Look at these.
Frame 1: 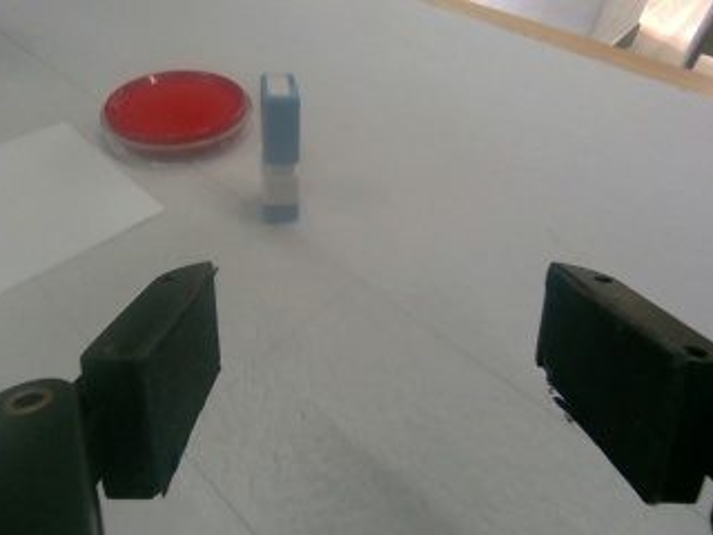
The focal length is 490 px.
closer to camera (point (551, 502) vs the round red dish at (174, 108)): point (551, 502)
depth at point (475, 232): 22.6 centimeters
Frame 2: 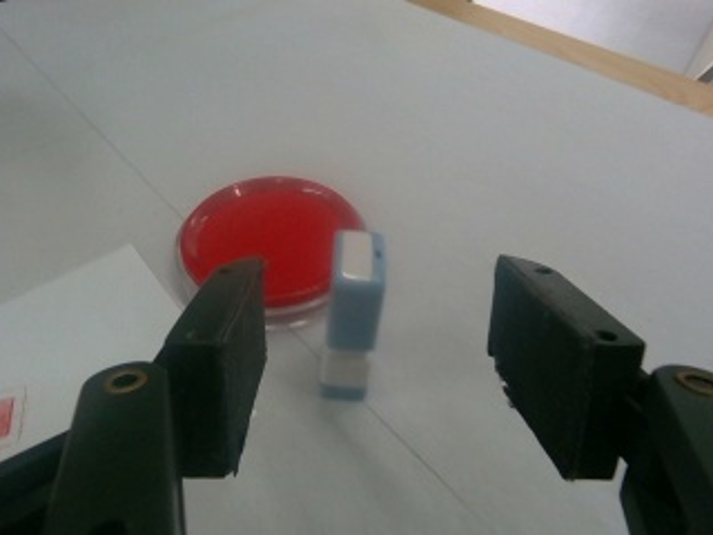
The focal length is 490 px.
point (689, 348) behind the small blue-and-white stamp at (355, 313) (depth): 4.9 centimeters
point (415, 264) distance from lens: 21.3 centimeters
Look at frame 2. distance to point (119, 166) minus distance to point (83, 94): -5.0 centimeters
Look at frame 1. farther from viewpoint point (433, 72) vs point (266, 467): point (433, 72)
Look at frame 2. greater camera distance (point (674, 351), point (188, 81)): point (188, 81)
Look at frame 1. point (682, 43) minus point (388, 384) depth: 187.8 centimeters
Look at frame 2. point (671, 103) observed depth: 31.9 centimeters
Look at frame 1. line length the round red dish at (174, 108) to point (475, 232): 17.4 centimeters
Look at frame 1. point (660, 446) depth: 7.2 centimeters
